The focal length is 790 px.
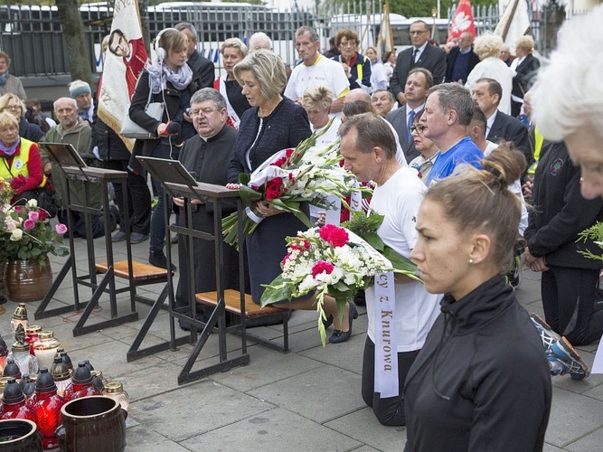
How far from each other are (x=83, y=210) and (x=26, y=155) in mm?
2570

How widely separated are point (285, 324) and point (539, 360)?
3604 mm

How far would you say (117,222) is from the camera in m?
10.5

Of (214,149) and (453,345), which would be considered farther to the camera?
(214,149)

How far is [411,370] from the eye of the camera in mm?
2387

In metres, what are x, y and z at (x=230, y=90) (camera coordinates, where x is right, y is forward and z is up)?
(-0.76, 8.52, 1.45)

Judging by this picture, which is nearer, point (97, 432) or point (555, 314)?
point (97, 432)

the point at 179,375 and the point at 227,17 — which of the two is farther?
the point at 227,17

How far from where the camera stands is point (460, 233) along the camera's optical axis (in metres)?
2.29

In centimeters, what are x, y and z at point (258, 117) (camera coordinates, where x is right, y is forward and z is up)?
(-33, 607, 83)

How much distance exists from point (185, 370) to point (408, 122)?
3.58 metres

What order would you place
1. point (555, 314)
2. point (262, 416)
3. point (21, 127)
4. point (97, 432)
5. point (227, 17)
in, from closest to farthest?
point (97, 432) < point (262, 416) < point (555, 314) < point (21, 127) < point (227, 17)

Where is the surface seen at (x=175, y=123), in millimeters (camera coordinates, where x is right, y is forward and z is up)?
(-1237, 7792, 1010)

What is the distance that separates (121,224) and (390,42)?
28.7ft

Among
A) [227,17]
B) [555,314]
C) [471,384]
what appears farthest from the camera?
[227,17]

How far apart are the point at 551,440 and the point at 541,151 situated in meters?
2.57

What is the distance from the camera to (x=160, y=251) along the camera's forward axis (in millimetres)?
7913

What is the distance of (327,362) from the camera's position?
5.55 m

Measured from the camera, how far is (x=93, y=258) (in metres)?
6.81

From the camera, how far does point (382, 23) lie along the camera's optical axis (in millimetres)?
17220

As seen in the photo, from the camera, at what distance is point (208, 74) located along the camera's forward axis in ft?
27.9

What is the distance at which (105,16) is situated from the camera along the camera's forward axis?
1828cm

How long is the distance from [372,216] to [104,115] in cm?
600
